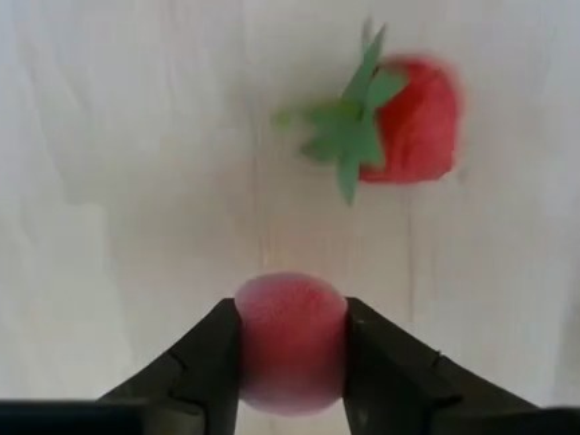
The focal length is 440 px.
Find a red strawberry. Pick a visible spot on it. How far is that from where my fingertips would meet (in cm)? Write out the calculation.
Where the fingertips would meet: at (289, 322), depth ≈ 11.0 cm
Red strawberry: at (416, 118), depth ≈ 9.4 cm
Ahead = object depth − fingertip depth = 9.4 − 11.0 = -1.6 cm
Right of the fingertips ≈ 2.6 cm
Down from the fingertips ≈ -4.7 cm
Distance = √(ahead² + right² + down²) = √((-1.6)² + 2.6² + (-4.7)²) = 5.6 cm
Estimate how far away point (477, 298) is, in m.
0.132
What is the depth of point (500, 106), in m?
0.117
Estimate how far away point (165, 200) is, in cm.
12.8
